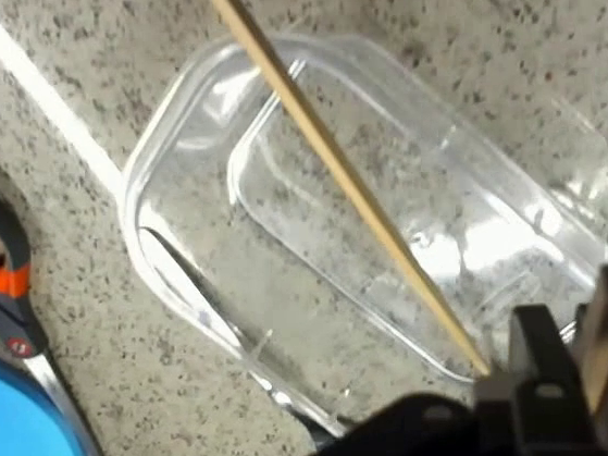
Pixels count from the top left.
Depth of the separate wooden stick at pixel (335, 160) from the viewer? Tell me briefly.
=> 10.6 inches, roughly.
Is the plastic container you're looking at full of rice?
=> No, it isn't.
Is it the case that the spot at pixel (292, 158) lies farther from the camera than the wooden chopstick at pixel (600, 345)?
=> yes
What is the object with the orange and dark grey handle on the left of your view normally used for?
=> Cutting things.
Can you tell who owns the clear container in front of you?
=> No, I can't tell who owns it from this photo.
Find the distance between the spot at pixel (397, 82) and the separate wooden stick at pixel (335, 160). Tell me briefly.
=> Just about 2.1 inches.
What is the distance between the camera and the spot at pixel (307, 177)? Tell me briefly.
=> The depth is 13.4 inches.
